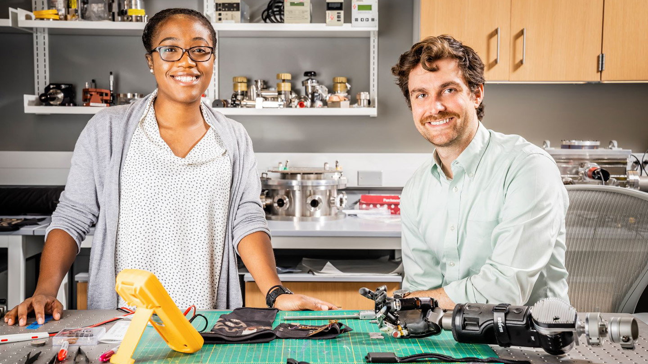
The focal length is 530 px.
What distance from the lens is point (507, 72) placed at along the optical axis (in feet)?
8.92

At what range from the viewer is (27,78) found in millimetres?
2988

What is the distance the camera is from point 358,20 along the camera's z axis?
108 inches

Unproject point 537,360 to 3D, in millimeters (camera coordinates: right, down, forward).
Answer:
(388, 323, 967)

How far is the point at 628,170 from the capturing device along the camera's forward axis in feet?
8.68

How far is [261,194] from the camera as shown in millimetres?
2541

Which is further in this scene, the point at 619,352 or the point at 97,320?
the point at 97,320

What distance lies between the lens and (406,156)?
304cm

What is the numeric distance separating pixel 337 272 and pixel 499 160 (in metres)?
1.07

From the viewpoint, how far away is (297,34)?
9.64 ft

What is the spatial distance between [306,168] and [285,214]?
0.35 metres

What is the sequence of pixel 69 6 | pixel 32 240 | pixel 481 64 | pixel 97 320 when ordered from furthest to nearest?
pixel 69 6 → pixel 32 240 → pixel 481 64 → pixel 97 320

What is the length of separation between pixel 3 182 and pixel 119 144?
194 cm

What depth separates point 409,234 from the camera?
1534 millimetres

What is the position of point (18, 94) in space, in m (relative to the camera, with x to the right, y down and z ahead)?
(-1.72, -0.49, 3.00)

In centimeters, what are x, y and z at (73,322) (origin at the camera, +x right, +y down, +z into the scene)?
(-56, 31, 118)

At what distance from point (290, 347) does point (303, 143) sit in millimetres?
2117

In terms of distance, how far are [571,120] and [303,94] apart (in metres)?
1.53

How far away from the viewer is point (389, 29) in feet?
9.89

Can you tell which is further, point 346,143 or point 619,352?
point 346,143

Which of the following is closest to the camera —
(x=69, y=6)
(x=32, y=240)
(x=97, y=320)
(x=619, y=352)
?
(x=619, y=352)

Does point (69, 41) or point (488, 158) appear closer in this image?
point (488, 158)

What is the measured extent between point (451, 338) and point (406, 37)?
2.26m
